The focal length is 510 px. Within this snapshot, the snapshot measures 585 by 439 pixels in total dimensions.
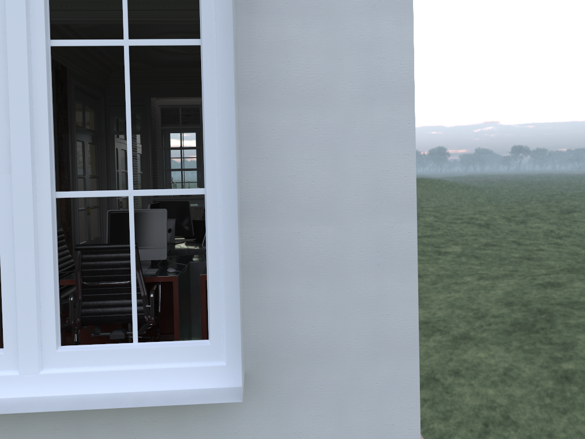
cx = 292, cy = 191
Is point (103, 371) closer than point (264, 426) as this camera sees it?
Yes

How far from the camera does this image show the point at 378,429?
2.03 m

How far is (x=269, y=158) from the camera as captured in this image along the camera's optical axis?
1.98m

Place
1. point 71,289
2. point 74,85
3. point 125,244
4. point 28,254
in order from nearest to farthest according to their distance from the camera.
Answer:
point 28,254, point 125,244, point 71,289, point 74,85

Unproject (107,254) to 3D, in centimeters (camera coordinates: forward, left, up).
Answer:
(351, 128, -44)

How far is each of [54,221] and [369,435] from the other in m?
1.47

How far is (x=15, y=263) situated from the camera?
5.89ft

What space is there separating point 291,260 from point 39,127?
1.04 m

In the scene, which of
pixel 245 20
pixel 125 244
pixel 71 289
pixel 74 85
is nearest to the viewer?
pixel 245 20

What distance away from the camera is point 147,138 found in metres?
7.32

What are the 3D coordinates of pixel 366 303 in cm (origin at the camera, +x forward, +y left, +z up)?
(202, -30, -45)

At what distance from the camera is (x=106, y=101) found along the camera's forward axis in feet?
23.9

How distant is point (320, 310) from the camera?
200 cm

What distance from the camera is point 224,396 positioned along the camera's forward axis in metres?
1.78

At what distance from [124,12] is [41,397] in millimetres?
1414

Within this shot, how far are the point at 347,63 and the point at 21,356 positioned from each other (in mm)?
1621

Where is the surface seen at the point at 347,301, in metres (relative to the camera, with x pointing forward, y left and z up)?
(2.01, -0.22, -0.44)

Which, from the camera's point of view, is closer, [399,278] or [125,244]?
[399,278]

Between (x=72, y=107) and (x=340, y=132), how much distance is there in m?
4.93

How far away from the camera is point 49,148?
71.3 inches

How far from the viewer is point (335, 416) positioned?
202 cm

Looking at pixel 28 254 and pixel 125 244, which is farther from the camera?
pixel 125 244

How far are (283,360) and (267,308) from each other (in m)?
0.22
